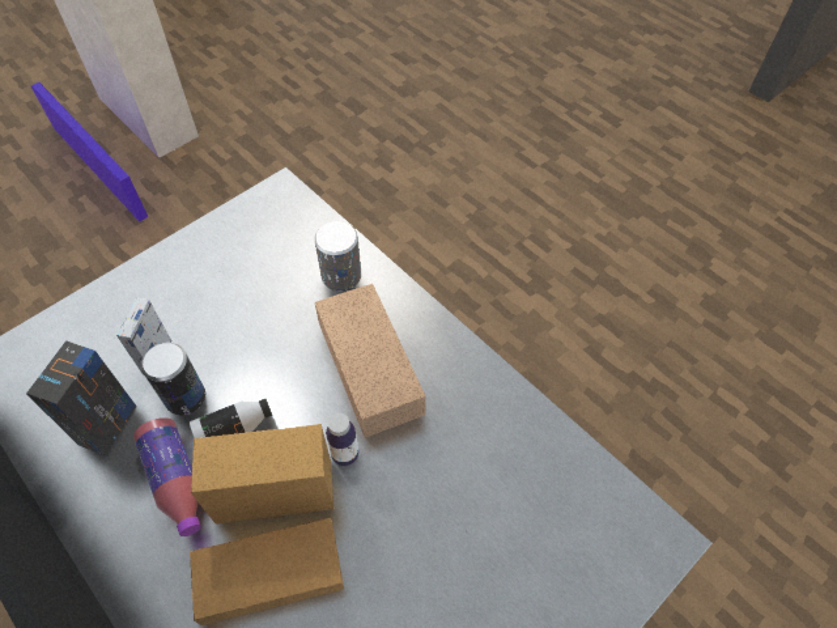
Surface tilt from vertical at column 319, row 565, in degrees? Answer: 90 deg
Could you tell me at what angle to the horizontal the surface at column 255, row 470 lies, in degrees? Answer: 0 deg
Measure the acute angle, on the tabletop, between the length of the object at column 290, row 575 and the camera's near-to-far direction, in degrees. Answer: 76 deg
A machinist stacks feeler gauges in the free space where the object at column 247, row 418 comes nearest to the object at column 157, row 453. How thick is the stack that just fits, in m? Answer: 0.019 m
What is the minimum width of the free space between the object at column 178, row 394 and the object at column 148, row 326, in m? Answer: 0.035 m
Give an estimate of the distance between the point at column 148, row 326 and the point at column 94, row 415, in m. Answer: 0.158 m
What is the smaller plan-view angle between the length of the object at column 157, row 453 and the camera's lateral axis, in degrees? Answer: 62 deg
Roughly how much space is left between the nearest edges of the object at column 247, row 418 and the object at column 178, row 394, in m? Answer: 0.029 m
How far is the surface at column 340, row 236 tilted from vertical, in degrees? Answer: 90 deg
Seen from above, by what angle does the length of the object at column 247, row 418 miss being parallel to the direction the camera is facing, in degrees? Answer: 63 deg
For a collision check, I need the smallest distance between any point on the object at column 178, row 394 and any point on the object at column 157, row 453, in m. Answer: 0.023 m
